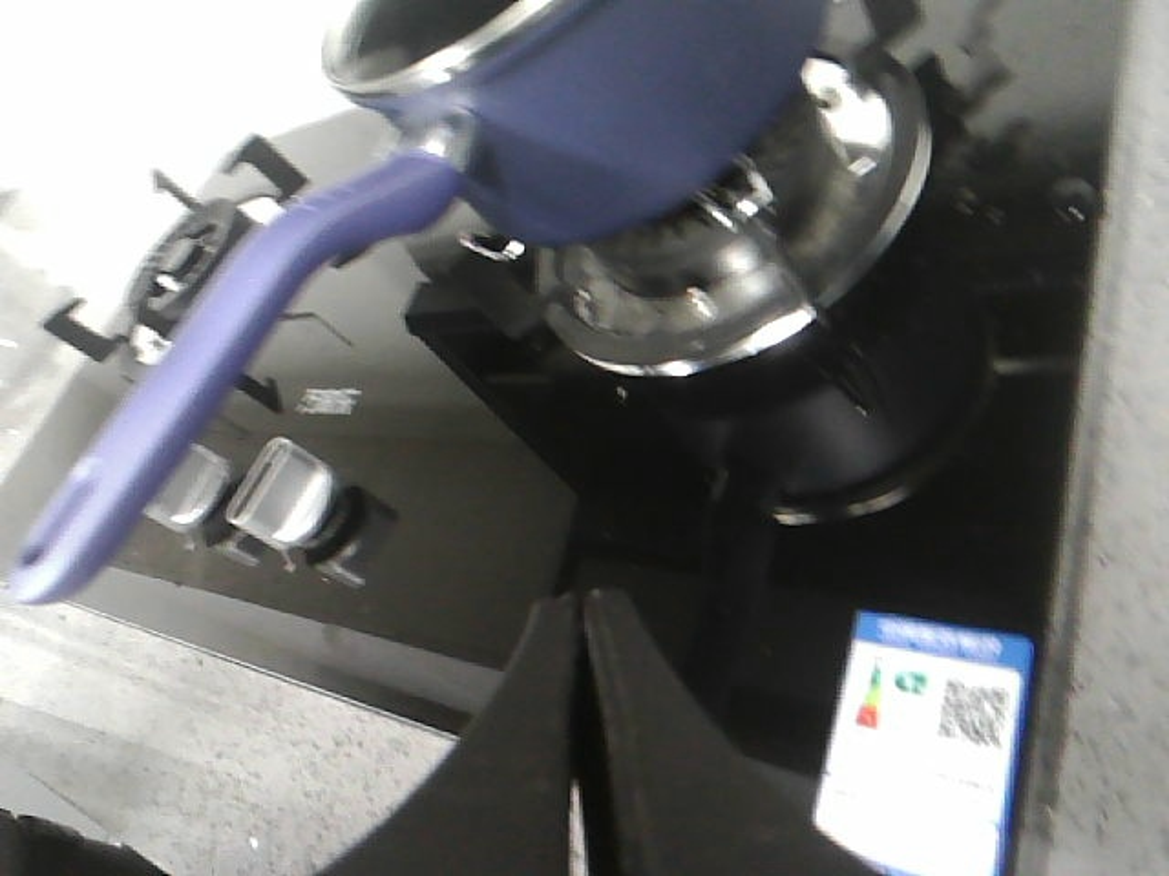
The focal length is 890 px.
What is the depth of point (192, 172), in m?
0.902
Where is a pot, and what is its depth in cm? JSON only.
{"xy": [621, 93], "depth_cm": 25.1}
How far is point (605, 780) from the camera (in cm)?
8.2
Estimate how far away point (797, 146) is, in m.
0.315
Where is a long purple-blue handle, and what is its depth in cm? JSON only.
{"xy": [203, 384], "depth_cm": 21.9}
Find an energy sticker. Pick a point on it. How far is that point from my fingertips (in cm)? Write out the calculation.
Where the fingertips would meet: at (597, 661), depth ≈ 11.7 cm
Energy sticker: at (923, 721), depth ≈ 23.6 cm
Ahead = object depth - fingertip depth = 23.6 - 11.7 = 11.9 cm
Right of the fingertips ≈ 8.6 cm
Down from the fingertips ≈ 4.8 cm
Straight-line distance = sqrt(ahead^2 + right^2 + down^2) = sqrt(11.9^2 + 8.6^2 + 4.8^2) = 15.4 cm
